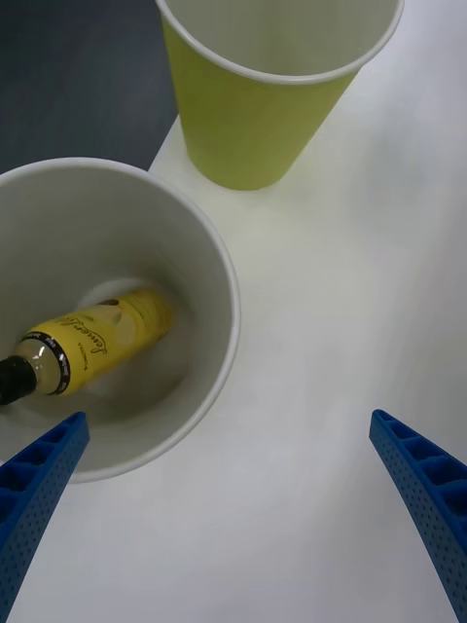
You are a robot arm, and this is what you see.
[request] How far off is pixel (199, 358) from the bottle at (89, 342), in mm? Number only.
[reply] 124
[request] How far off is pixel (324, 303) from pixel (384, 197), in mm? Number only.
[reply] 180
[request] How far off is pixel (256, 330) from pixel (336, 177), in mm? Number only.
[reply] 244
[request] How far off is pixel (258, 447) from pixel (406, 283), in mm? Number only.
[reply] 292
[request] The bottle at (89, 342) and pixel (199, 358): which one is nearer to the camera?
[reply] bottle at (89, 342)
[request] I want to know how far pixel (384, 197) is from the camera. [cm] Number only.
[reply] 53.4
